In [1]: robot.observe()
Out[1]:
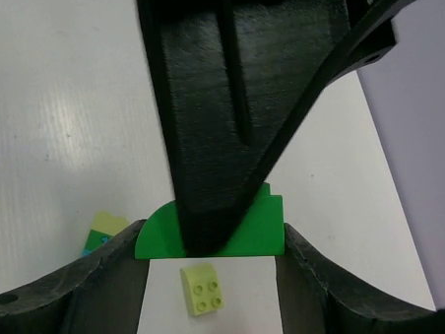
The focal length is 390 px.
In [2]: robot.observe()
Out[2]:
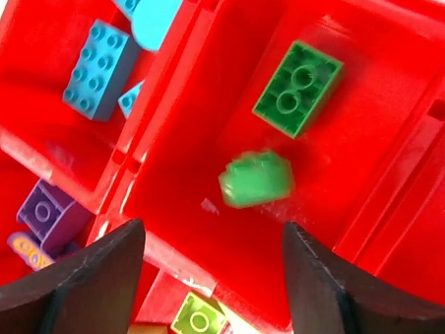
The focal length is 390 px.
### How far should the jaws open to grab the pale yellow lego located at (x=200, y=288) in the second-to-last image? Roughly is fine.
4 centimeters

